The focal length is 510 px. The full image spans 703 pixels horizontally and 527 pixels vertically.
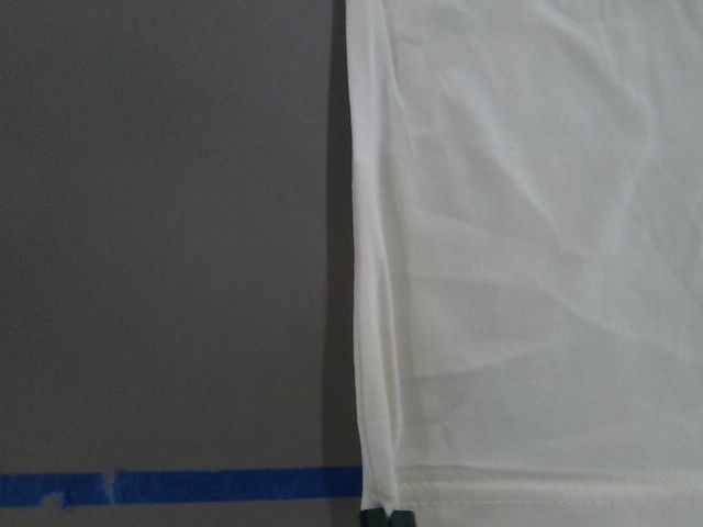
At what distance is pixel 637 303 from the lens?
18.7 cm

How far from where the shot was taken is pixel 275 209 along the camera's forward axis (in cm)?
17.1

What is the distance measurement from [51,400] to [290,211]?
9.6cm

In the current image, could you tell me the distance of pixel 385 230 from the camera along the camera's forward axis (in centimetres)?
17.5

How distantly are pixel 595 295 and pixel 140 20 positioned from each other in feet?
0.60

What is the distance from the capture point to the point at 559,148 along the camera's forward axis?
0.606ft

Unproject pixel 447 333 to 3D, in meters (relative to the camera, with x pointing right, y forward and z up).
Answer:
(0.033, 0.176, -0.023)

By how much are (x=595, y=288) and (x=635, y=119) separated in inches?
2.52

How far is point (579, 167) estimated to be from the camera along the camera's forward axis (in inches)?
7.31

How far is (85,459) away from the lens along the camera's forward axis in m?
0.16

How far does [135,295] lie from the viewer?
0.17 meters

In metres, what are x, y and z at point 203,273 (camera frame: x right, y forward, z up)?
(-0.049, 0.168, -0.002)

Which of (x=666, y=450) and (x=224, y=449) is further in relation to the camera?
(x=666, y=450)

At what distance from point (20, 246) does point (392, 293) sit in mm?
120

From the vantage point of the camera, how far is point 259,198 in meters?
0.17

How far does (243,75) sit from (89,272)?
82 mm

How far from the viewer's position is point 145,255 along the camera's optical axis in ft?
0.54

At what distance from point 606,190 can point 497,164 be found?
4.3 centimetres

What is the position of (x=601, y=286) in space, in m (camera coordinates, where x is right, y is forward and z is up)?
(0.090, 0.185, -0.007)
